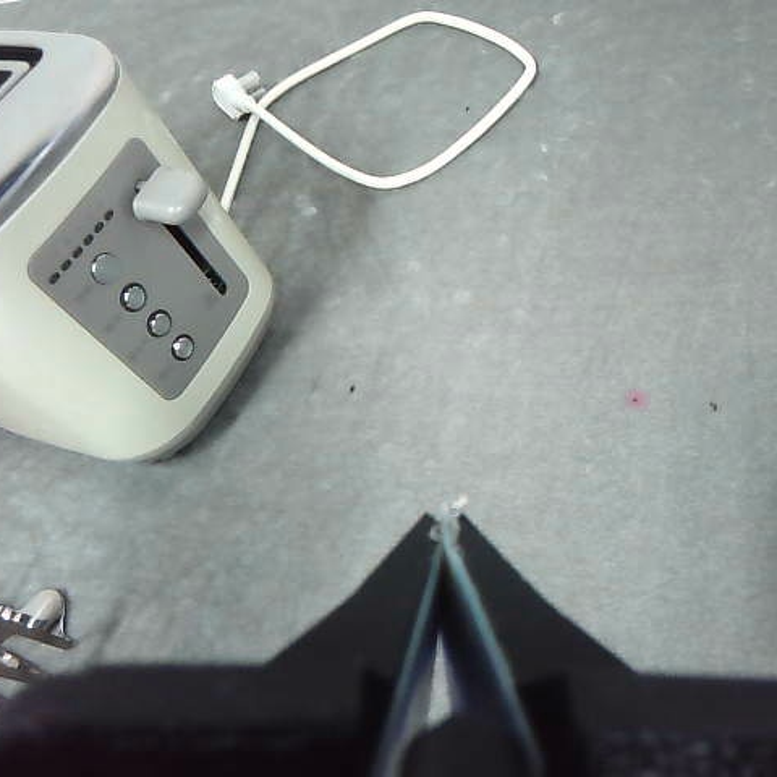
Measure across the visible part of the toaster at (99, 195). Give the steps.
True span ≈ 20.4 cm
Endpoints: (99, 42), (99, 457)
Span in pixels = 457 − 42 = 415 px
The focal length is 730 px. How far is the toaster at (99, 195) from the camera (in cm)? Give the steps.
Distance from the camera = focal length × true span ÷ span in pixels = 730 × 20.4 ÷ 415 = 35.9 cm
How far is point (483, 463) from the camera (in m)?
0.371
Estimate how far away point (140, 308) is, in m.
0.351
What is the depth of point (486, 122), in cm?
50.7
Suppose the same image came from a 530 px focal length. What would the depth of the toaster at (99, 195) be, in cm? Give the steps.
Distance from the camera = focal length × true span ÷ span in pixels = 530 × 20.4 ÷ 415 = 26.1 cm
